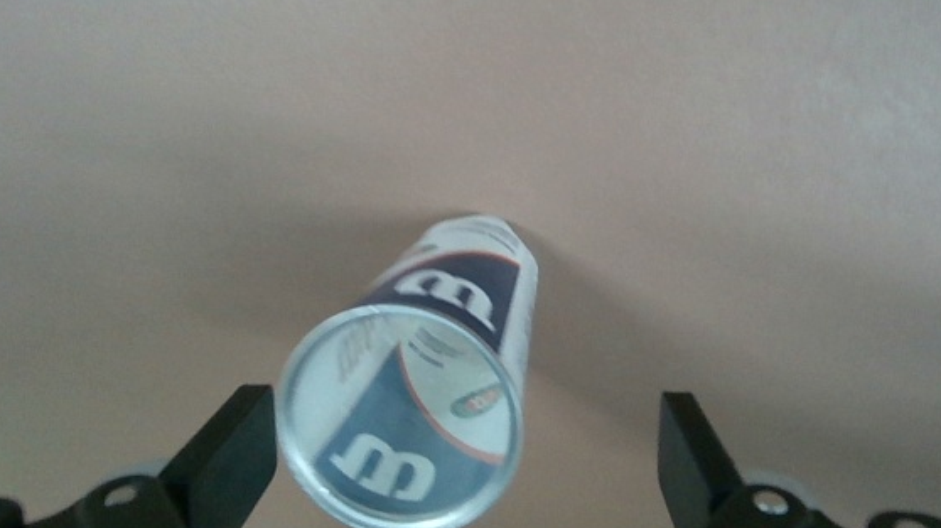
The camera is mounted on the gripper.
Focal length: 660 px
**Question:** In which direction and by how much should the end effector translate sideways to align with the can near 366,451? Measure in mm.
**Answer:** left by 41 mm

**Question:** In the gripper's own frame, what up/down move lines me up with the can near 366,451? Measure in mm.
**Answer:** down by 41 mm

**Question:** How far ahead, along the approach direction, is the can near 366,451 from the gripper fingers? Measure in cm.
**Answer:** about 6.6 cm

